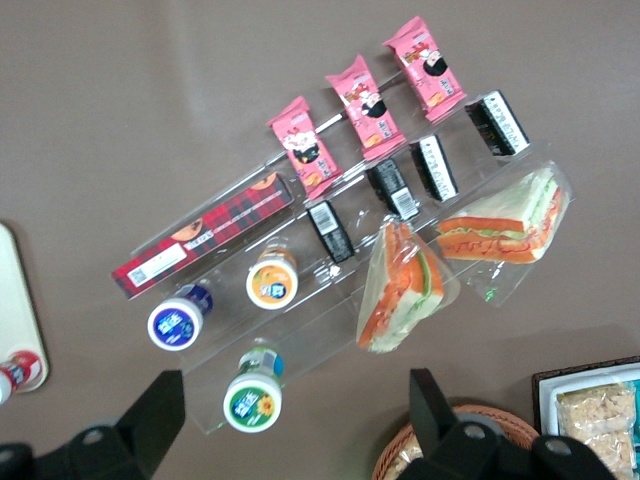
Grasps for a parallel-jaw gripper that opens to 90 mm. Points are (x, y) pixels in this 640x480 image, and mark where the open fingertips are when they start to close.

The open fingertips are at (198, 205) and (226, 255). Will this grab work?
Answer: Yes

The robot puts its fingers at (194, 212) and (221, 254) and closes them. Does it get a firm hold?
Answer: Yes

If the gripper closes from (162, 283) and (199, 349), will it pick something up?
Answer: Yes

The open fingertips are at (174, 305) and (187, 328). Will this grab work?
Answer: No

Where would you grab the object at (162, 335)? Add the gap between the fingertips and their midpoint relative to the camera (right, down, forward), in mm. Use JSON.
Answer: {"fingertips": [[156, 295], [207, 337]], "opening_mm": 75, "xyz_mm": [-164, 88, 443]}

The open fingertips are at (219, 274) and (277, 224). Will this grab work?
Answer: No

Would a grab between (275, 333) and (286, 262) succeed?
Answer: No

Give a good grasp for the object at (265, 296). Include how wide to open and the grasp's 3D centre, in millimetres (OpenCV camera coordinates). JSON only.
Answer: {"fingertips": [[242, 266], [305, 287]], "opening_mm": 76, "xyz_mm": [-57, 42, 442]}

